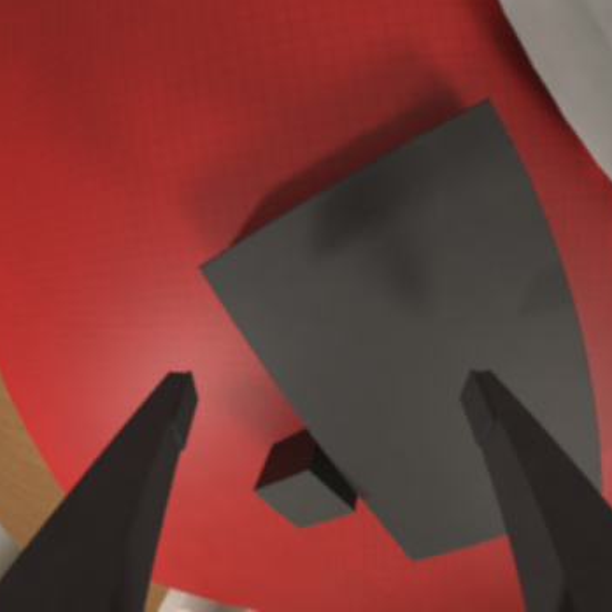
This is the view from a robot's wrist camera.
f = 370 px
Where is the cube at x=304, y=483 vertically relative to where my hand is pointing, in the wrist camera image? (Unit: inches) down 3.3 in
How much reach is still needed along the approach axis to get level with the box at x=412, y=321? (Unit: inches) approximately 1.2 in
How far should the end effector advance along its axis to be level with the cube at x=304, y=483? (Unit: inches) approximately 0.5 in
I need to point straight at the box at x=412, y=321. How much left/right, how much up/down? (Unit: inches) right 1.2 in, up 0.2 in
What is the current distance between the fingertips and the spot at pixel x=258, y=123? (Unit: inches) approximately 4.5 in
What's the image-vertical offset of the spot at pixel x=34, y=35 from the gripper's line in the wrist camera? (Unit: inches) up 5.5 in
